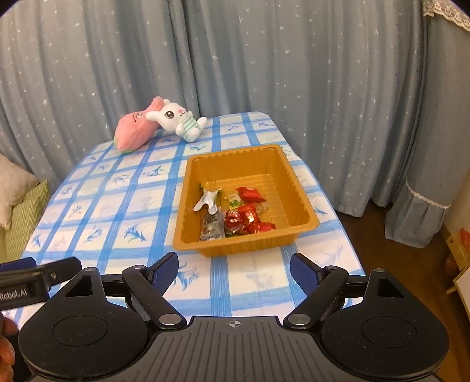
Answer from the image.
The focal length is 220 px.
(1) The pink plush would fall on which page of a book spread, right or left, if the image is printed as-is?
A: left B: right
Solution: A: left
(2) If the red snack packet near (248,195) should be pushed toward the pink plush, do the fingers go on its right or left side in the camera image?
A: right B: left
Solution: A: right
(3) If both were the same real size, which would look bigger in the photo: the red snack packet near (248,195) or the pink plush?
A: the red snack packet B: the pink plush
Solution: A: the red snack packet
